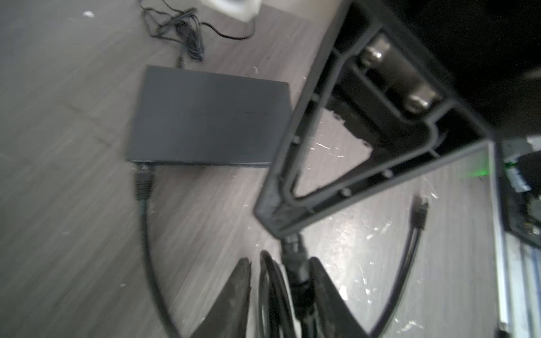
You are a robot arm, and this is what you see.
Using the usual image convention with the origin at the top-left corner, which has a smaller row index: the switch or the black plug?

the switch

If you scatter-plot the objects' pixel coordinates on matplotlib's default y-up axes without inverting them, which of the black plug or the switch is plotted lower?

the switch

